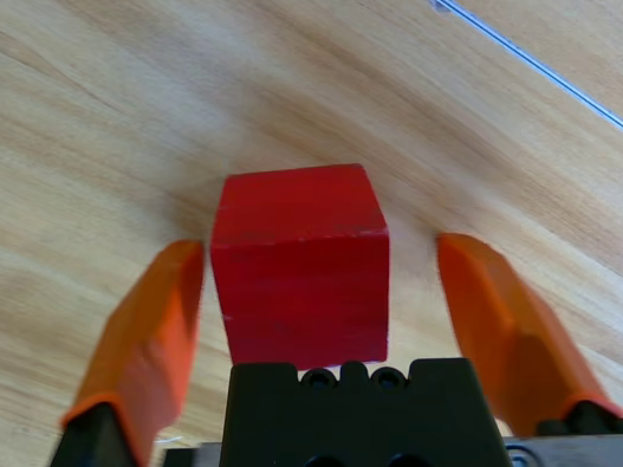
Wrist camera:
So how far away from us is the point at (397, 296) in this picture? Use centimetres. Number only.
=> 16.1
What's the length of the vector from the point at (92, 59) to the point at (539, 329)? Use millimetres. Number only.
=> 124
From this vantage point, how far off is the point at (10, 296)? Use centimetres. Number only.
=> 15.2
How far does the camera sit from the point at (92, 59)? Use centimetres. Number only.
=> 11.7
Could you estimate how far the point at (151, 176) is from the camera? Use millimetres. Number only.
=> 134
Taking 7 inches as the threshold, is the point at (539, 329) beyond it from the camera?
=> no
